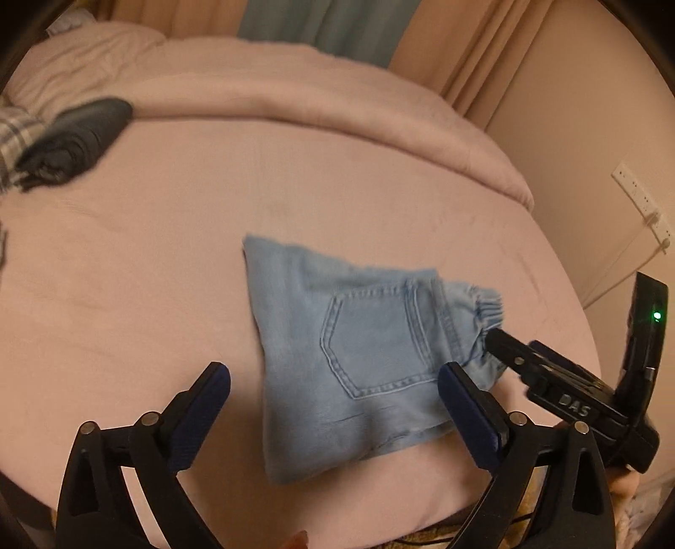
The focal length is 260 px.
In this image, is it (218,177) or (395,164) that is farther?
(395,164)

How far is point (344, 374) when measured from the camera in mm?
208

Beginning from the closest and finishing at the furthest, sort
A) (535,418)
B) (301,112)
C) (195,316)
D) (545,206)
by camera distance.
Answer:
(195,316)
(535,418)
(301,112)
(545,206)

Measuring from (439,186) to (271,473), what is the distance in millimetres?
557

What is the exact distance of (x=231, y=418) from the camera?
171 mm

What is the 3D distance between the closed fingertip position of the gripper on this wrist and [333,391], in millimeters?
77

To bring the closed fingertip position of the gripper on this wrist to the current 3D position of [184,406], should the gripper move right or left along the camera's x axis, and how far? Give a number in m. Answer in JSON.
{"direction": "left", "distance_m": 0.051}

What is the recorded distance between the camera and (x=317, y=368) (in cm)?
20.3

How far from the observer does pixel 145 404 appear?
0.149 metres

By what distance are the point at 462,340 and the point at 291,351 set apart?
5.89 inches

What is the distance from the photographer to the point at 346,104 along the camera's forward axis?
0.444m

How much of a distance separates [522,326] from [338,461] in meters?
0.355

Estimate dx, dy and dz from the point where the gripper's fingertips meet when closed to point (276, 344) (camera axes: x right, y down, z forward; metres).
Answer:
(-0.047, 0.004, 0.073)

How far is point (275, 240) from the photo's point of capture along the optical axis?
0.272 meters

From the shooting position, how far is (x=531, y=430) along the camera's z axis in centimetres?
6.0

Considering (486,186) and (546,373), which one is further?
(486,186)

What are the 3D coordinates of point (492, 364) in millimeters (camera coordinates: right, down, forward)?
(143, 63, 209)

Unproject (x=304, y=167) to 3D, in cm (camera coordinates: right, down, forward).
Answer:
(-4.8, -19.0, 36.6)

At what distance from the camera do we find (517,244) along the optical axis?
51.1 centimetres

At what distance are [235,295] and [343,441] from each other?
15.0 centimetres

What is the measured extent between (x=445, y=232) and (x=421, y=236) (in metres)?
0.063

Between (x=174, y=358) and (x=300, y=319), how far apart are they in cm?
10.9

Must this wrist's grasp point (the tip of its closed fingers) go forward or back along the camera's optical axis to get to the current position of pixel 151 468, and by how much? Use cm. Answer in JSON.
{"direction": "back", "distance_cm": 8.4}

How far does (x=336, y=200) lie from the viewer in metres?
0.345

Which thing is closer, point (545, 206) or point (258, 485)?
point (258, 485)

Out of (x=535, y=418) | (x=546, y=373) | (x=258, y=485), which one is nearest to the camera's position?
(x=546, y=373)

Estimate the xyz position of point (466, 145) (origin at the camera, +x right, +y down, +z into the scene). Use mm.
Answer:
(347, -401, 575)
